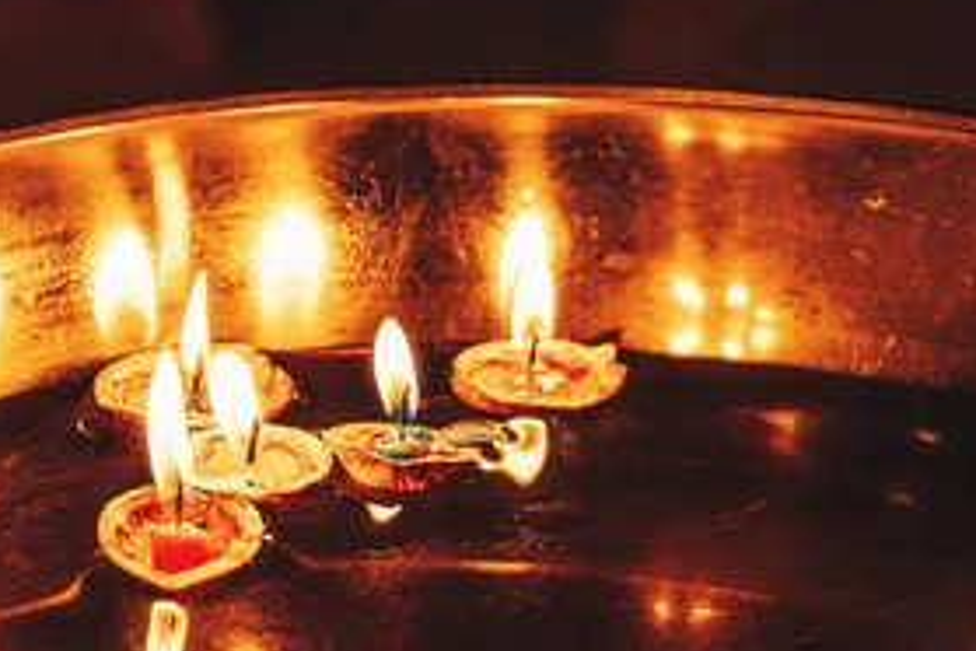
Prompt: How far into the scene is the small oil lamp at (173, 505), counting from the camera (centimeters)? Return JSON.
Response: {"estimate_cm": 91.1}

Prompt: What is the distance between the spot at (771, 295) and the candle flame at (169, 432), measured point to point (centimeters)? Return JSON.
Response: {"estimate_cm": 22.9}

Prompt: I want to know how far the candle flame at (169, 432) is from the camera. (in centimeters) Return JSON.
Response: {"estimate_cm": 90.4}

Prompt: For the log: distance between the spot at (606, 120) and the small oil lamp at (173, 505) (centimeters)? Return JSON.
Response: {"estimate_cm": 18.9}

Prompt: Say the depth of the spot at (771, 295). (in centimeters) Return JSON.
Response: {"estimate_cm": 101.3}

Prompt: Estimate how far the spot at (729, 138) lies from the spot at (743, 393) in the physical scene. (in centimeters) Return JSON.
Response: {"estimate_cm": 8.3}

Prompt: Checking: how far is the spot at (743, 393) from my camera right now (centimeters)? Return JSON.
Response: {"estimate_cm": 98.4}

Prompt: Let me know the depth of the spot at (606, 120). (in centimeters) Return JSON.
Response: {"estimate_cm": 96.3}

